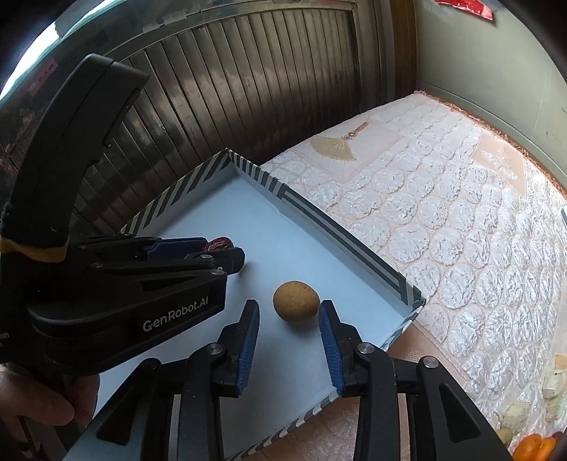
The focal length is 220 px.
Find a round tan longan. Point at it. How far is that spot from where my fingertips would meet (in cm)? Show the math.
Where the fingertips would meet: pixel (286, 311), depth ~ 12.9 cm
Round tan longan: pixel (296, 301), depth ~ 12.0 cm
Ahead = object depth - fingertip depth = 12.0 - 12.9 = -0.9 cm
Right of the fingertips ~ 0.5 cm
Down from the fingertips ~ -0.8 cm
Straight-line distance = sqrt(ahead**2 + right**2 + down**2) = sqrt((-0.9)**2 + 0.5**2 + (-0.8)**2) = 1.3 cm
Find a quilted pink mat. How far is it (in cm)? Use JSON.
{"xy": [443, 199], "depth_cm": 16.9}
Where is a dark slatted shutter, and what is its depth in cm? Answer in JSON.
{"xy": [213, 99], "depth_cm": 24.6}
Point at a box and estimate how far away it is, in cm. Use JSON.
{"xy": [340, 231], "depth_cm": 13.3}
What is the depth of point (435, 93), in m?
0.379
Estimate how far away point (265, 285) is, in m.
0.159
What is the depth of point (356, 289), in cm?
14.4
